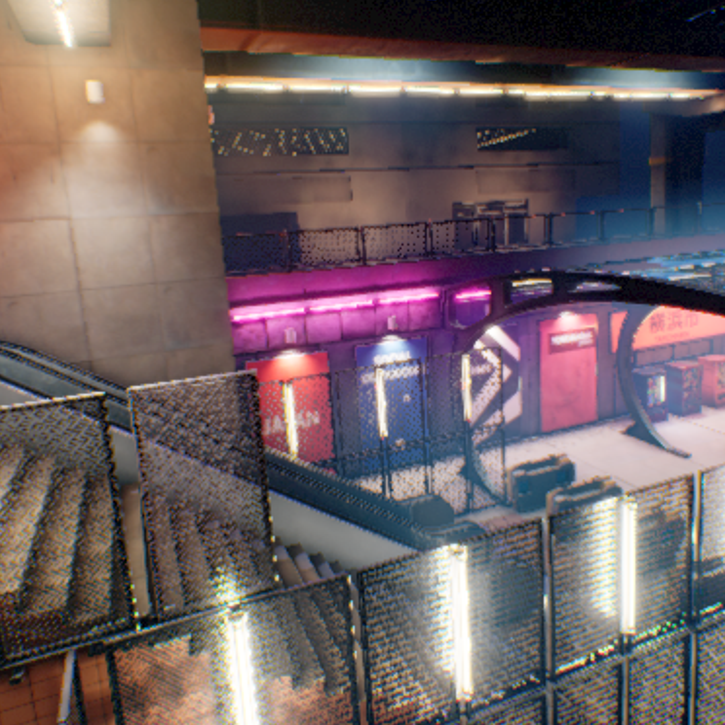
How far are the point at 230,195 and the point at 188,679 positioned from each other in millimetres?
34805

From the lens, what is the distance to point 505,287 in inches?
668

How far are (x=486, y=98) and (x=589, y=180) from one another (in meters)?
10.8

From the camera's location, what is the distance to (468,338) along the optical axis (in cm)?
1928

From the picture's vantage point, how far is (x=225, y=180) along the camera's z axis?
1484 inches

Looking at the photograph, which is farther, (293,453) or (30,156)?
(293,453)

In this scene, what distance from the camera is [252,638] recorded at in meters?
6.75

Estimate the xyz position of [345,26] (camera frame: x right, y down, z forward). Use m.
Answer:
(-0.45, -9.84, 17.61)

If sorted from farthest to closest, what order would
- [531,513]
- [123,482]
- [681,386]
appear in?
[681,386]
[531,513]
[123,482]

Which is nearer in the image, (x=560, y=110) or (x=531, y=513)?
(x=531, y=513)

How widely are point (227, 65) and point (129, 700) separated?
68.3 feet

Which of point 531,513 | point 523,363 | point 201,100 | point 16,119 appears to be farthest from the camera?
point 523,363

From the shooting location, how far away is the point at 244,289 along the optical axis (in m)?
18.9

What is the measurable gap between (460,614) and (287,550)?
447 cm

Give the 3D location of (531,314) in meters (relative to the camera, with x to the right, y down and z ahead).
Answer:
(6.27, -1.83, 22.63)

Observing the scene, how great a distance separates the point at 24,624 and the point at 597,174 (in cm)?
4934

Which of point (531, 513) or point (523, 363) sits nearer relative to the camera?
point (531, 513)

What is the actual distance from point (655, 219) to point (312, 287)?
26770 mm

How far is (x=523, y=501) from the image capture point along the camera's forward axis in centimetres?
1812

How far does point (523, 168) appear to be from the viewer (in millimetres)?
44703

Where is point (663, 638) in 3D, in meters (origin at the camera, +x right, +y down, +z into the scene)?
(4.39, 3.96, 9.10)

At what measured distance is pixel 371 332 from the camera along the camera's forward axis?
20513 millimetres

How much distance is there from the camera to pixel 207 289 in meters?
14.3
